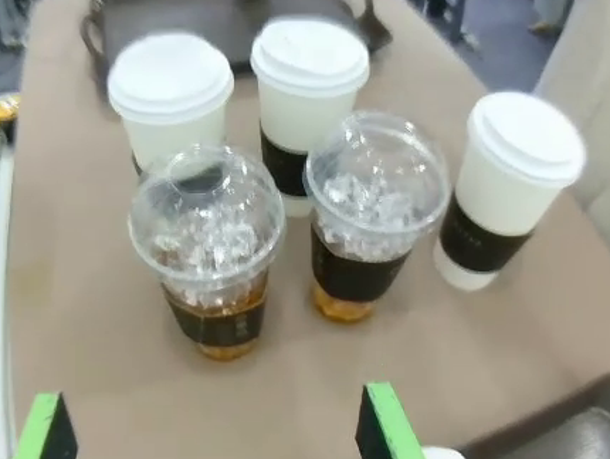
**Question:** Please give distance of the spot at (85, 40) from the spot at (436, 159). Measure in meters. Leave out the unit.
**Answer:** 0.50

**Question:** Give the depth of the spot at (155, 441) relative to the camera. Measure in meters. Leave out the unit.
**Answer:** 0.34

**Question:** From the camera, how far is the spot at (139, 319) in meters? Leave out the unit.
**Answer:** 0.40

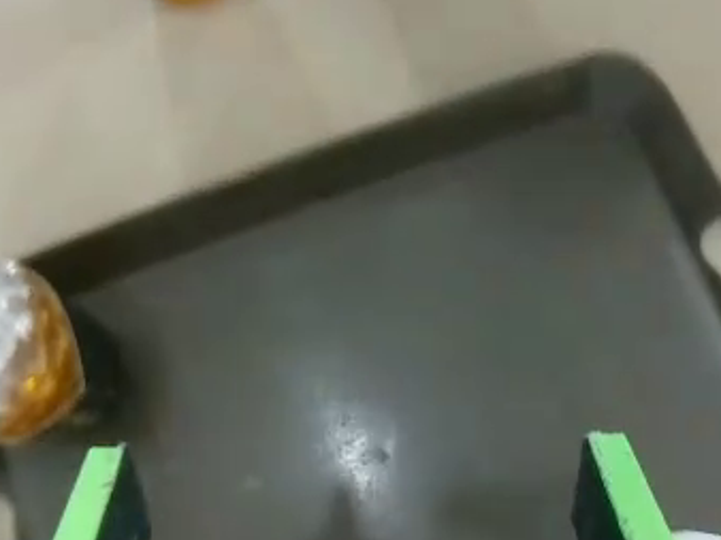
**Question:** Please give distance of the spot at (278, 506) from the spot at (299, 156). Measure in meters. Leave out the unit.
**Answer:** 0.16

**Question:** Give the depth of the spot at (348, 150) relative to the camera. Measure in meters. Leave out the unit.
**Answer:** 0.36

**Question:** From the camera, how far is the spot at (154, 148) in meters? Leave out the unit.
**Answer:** 0.40

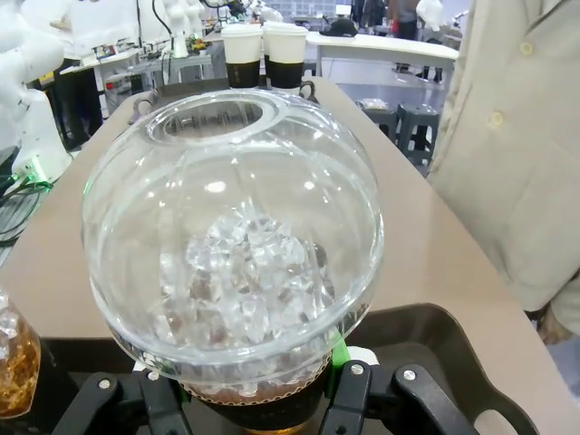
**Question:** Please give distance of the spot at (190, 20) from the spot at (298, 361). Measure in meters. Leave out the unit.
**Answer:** 2.82

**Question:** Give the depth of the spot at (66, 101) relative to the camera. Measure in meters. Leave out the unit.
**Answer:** 2.18

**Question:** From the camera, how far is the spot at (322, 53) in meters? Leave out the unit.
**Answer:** 1.76

